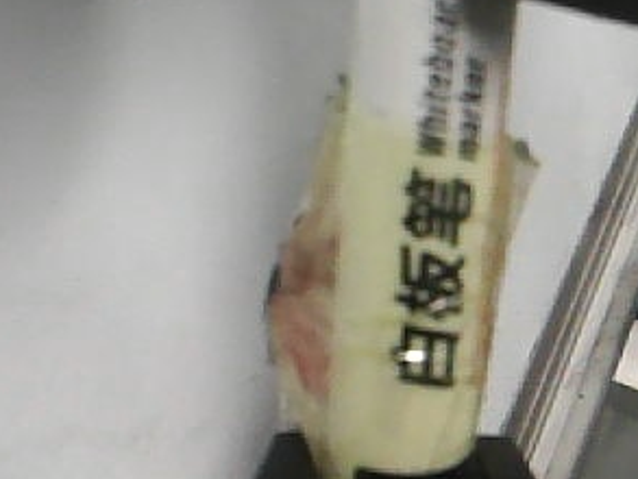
What is the direct line distance between the point at 192,220 and the point at 129,392? Report lengths in cm.
Answer:
Approx. 2.8 centimeters.
What's the z-distance of the point at 545,238 from the camera? Report lengths in cm.
Answer:
Approx. 21.1 centimeters.
Is the point at 321,384 less than 5 centimeters out from the lens? Yes or no?
Answer:
No.
Estimate the distance that separates the point at 545,238 and the point at 449,125. Report lengths in cm.
Answer:
Approx. 13.0 centimeters.
